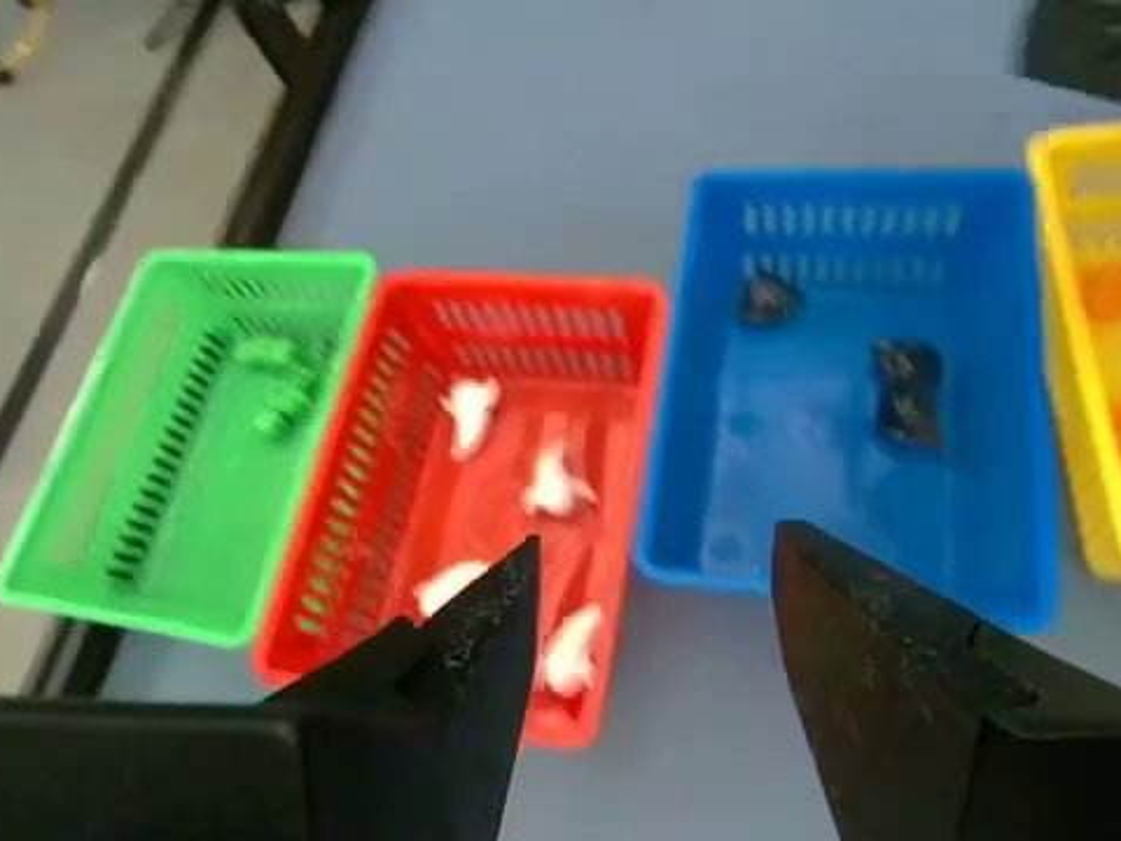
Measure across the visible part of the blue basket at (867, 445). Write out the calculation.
Actual size ≈ 11.1 cm
Edges: (669, 354), (1044, 403)
Apparent size = √((1044 − 669)² + (403 − 354)²) = 378 px
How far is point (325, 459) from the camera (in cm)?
26.3
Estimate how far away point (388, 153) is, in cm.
39.6
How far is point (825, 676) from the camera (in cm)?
8.5
